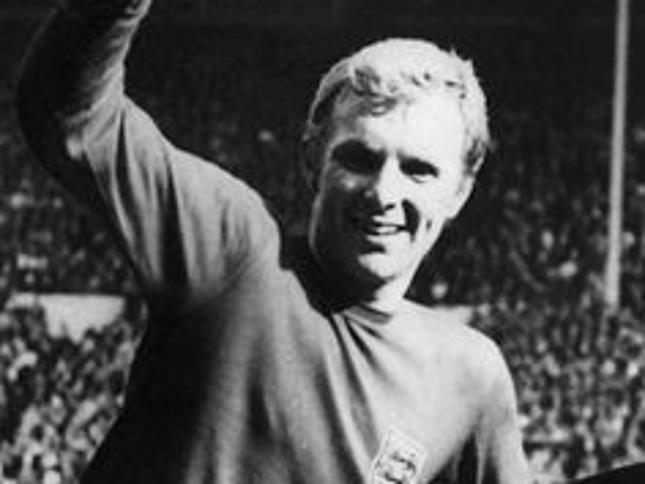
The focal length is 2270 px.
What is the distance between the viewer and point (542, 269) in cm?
2676

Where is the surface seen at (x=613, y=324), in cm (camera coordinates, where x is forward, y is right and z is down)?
(2501, 320, 90)

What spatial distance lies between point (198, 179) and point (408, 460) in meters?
0.64

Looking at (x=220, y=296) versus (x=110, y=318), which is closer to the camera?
(x=220, y=296)

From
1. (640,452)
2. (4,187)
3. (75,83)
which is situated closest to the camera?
(75,83)

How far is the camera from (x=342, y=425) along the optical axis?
3.72m

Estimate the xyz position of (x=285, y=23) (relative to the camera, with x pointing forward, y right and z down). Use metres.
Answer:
(28.50, -0.46, -2.73)

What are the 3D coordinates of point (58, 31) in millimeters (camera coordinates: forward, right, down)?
(3332, -386, -308)

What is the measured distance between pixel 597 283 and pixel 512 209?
5.15ft

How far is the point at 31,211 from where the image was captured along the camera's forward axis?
27.9m

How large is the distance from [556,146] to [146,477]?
82.0ft

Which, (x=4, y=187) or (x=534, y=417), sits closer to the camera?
(x=534, y=417)

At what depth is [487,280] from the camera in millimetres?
26607

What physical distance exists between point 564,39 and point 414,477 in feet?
83.4

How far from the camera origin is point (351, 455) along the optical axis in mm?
3741

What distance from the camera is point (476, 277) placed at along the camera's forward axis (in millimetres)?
26544

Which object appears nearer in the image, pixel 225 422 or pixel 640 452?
pixel 225 422

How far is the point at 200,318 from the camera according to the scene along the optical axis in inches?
143

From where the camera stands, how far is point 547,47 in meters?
28.9

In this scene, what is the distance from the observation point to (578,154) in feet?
93.1

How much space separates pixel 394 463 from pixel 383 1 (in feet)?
82.1

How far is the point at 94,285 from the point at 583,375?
6.11 meters

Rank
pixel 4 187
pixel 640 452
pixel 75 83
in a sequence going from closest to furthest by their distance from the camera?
1. pixel 75 83
2. pixel 640 452
3. pixel 4 187
